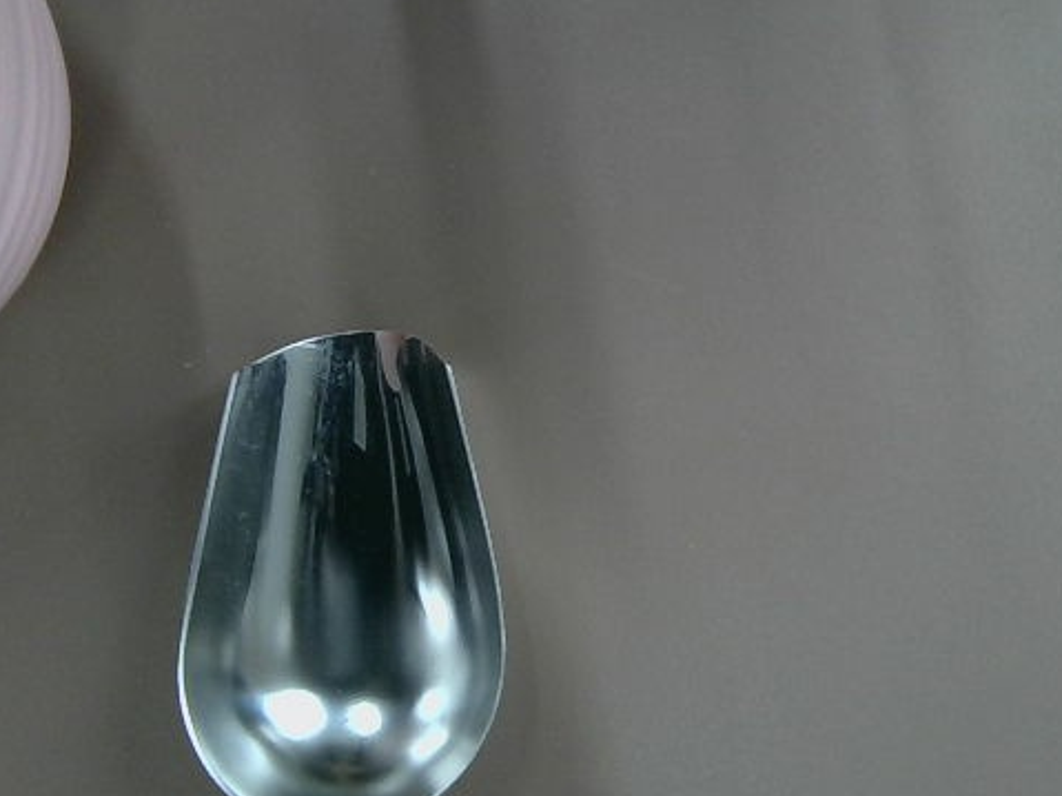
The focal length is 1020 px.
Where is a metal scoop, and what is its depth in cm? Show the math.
Pixel: (342, 626)
Edges: (185, 617), (499, 617)
Size in the image = 499 − 185 = 314 px
Actual size ≈ 9.5 cm
Distance = focal length × actual size / size in the image = 1020 × 9.5 / 314 = 30.9 cm
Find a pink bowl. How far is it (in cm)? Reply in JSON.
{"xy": [7, 202], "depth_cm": 26.7}
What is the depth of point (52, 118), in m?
0.289
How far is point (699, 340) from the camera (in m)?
0.335
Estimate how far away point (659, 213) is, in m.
0.335
